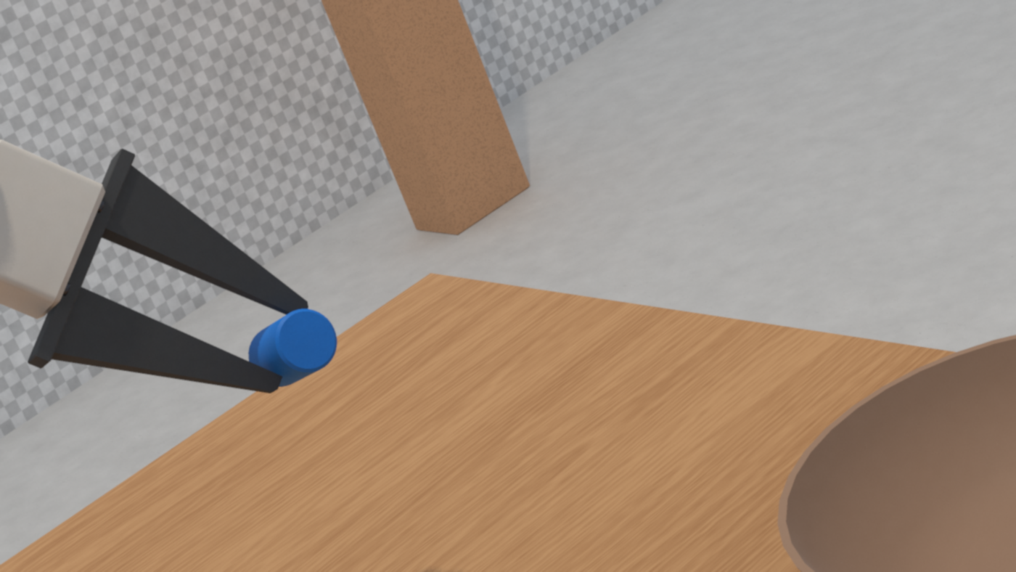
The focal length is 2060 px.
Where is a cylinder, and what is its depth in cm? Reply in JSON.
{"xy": [295, 345], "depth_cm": 77.2}
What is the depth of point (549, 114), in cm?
431.6
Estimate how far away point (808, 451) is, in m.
0.73
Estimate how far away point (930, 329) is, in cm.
287.1
